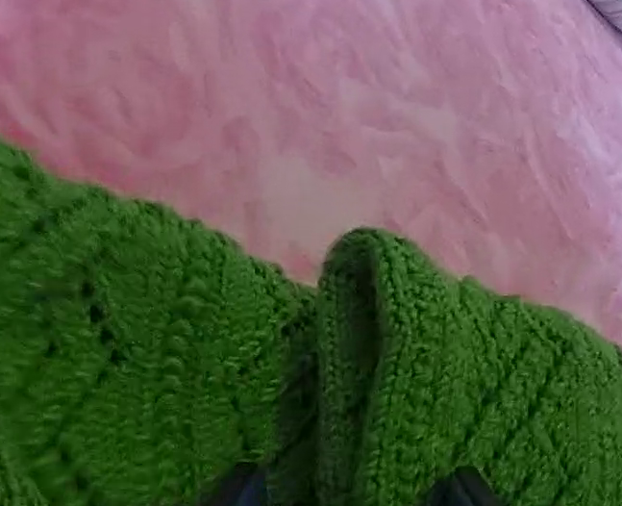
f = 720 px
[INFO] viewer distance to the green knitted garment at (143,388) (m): 0.142
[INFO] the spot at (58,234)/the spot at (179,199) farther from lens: spot at (179,199)
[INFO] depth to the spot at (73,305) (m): 0.136
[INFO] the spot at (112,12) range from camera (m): 0.232
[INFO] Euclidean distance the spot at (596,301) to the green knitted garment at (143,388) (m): 0.335
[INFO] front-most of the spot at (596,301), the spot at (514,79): spot at (596,301)
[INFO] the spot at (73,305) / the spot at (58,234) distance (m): 0.014
